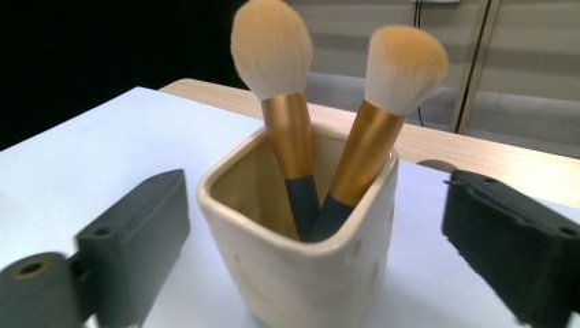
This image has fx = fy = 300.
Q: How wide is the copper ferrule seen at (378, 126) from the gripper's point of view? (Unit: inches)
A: 0.7 inches.
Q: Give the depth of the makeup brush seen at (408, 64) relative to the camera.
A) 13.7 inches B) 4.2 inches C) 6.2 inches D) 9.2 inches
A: B
